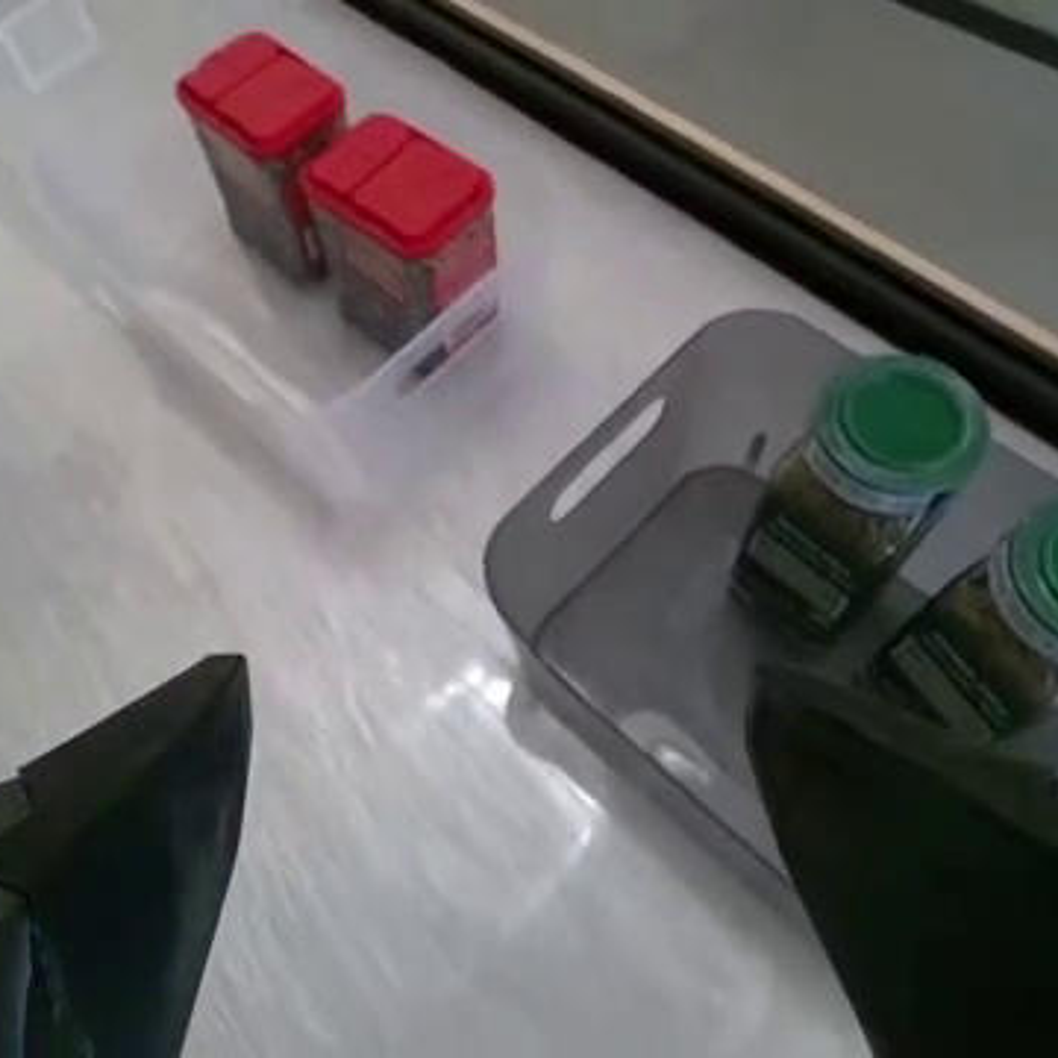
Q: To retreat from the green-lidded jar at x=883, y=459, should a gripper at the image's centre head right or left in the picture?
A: left
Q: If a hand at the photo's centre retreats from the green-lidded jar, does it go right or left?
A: left
